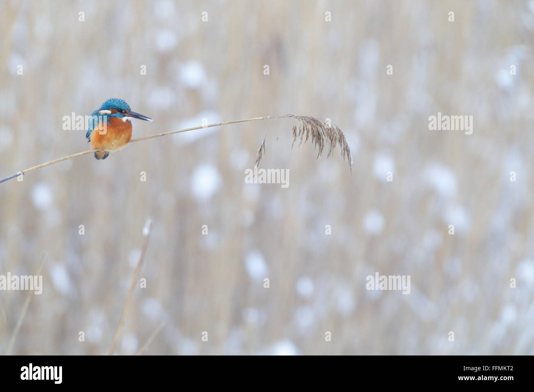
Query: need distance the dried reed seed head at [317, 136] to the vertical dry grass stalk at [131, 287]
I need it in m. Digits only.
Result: 0.37
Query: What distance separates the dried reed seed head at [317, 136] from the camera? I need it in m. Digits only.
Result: 0.77
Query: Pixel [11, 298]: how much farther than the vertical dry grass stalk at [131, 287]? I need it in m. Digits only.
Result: 0.44
